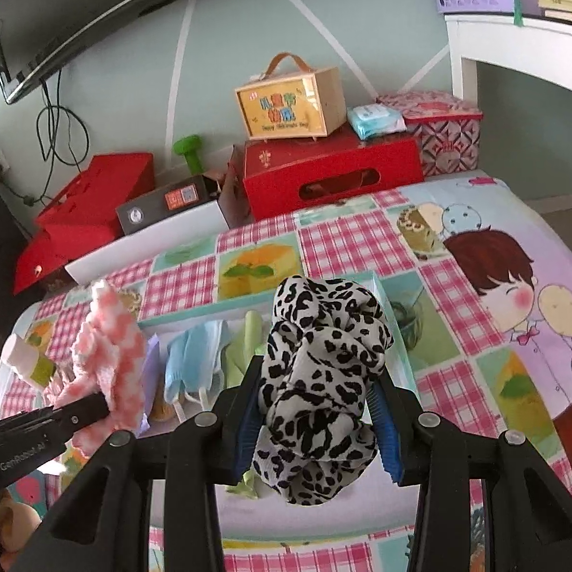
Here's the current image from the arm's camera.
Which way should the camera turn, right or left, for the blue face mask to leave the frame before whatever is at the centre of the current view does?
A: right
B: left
A: right
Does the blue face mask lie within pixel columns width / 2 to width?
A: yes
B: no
B: no
